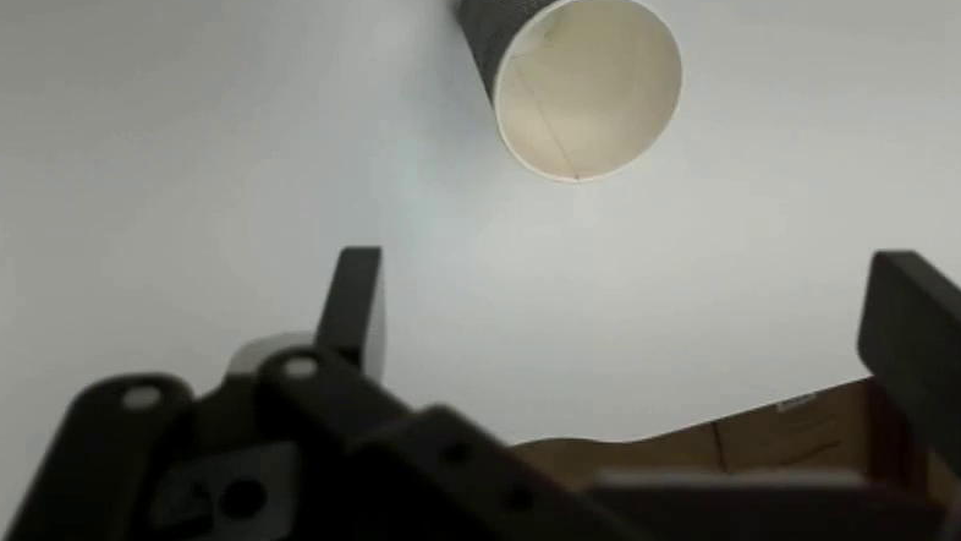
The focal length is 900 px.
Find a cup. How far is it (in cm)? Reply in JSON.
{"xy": [572, 44], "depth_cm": 48.4}
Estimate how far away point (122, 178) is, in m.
0.502
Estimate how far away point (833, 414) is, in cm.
176.5
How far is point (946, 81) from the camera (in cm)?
60.0
